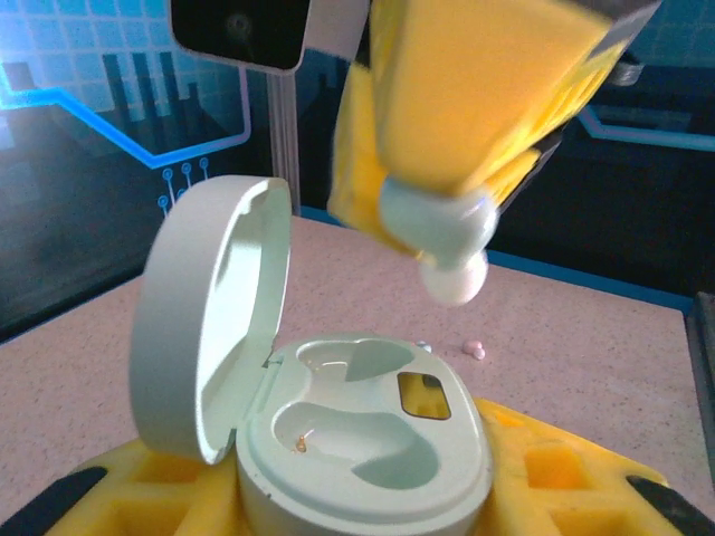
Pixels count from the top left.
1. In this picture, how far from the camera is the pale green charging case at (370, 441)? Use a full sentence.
The depth of the pale green charging case at (370, 441) is 6.8 centimeters.
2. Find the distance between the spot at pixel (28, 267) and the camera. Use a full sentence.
The spot at pixel (28, 267) appears at a camera distance of 53.6 centimeters.
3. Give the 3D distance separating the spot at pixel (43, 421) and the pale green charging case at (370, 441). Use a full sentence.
The estimated distance from the pale green charging case at (370, 441) to the spot at pixel (43, 421) is 46.5 centimeters.
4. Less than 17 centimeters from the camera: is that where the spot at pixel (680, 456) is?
no
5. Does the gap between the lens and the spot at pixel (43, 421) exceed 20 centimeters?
yes
